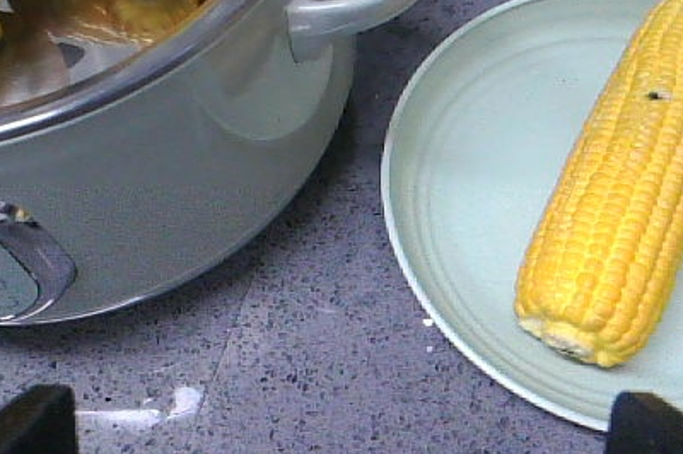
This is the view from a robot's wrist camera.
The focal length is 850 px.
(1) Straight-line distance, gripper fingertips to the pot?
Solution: ~15.0 cm
